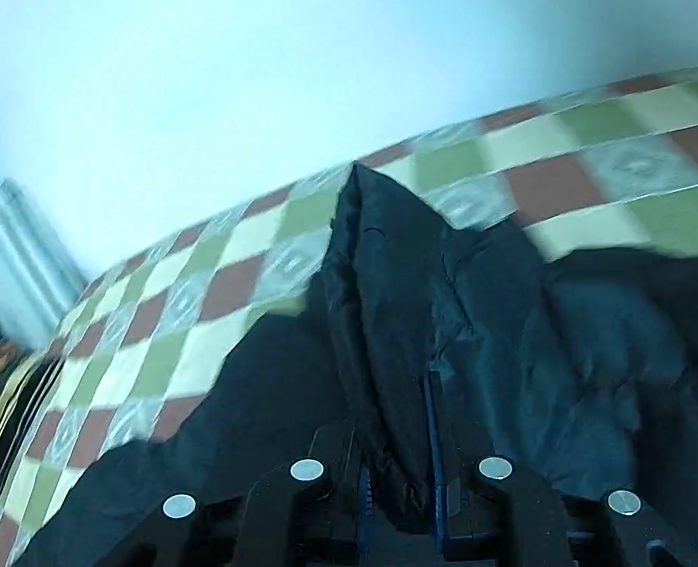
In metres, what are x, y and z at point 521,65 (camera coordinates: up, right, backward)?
(0.308, 0.233, -0.493)

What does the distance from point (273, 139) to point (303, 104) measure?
3.25 inches

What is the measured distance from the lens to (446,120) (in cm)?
57.6

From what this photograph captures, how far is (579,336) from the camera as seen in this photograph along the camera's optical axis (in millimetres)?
214

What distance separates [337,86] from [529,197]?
356mm

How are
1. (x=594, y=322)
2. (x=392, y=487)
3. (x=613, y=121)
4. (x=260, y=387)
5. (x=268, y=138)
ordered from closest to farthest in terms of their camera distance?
(x=392, y=487), (x=594, y=322), (x=260, y=387), (x=613, y=121), (x=268, y=138)

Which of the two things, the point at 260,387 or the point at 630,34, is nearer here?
the point at 260,387

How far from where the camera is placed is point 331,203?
54.8cm

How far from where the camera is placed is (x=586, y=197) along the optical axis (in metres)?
0.33

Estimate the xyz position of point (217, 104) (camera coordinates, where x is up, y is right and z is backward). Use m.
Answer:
(0.298, -0.229, -0.638)

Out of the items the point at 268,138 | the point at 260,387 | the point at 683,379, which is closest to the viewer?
the point at 683,379

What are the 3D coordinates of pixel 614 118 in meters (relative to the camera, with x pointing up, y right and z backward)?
(0.199, 0.309, -0.396)

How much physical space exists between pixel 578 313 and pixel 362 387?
172mm

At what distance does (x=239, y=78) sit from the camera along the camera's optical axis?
600mm

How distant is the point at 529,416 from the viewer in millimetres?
191

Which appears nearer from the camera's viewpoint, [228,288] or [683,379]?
[683,379]

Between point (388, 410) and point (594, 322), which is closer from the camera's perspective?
point (388, 410)

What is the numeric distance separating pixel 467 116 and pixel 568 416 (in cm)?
49.7

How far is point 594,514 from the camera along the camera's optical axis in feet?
0.20

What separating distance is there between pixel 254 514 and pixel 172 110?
75.0 centimetres

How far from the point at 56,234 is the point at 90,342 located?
500 millimetres

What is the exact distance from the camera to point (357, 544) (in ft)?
0.21

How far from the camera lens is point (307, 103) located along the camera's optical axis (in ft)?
2.00
